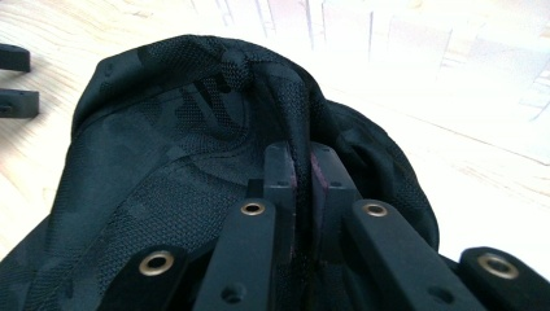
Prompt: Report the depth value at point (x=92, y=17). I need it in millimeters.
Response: ~313 mm

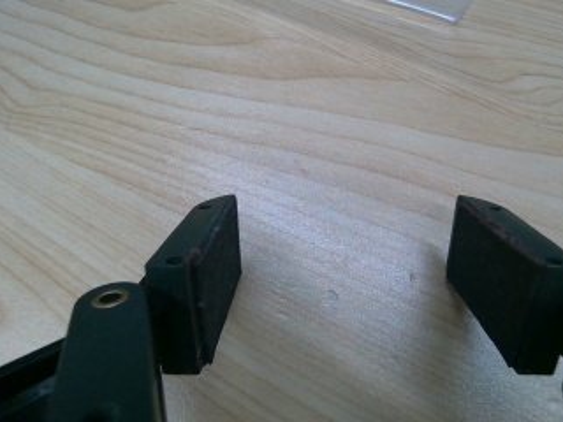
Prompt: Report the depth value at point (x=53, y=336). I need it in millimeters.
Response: ~111 mm

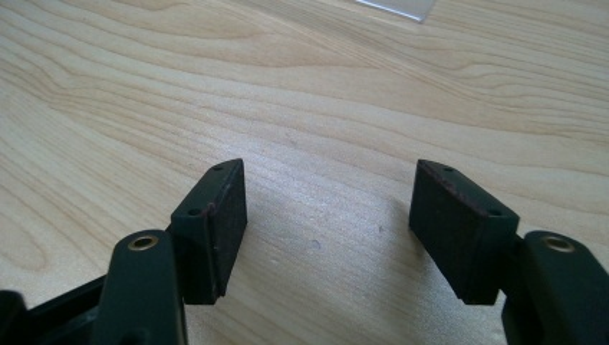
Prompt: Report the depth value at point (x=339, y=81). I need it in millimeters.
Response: ~145 mm

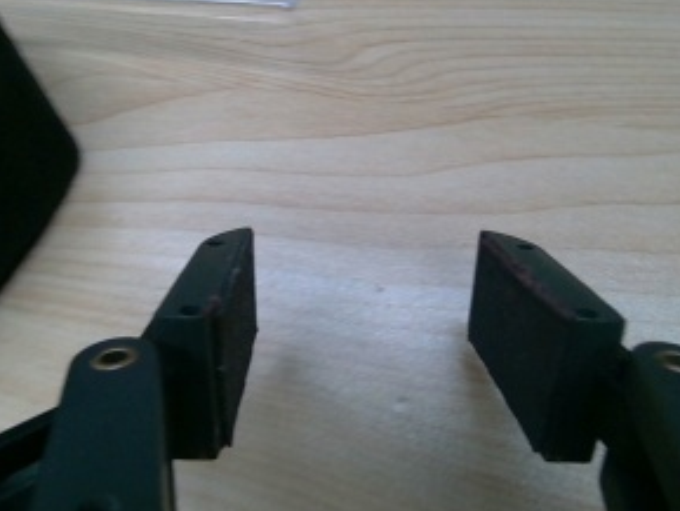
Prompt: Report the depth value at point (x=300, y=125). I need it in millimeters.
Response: ~157 mm

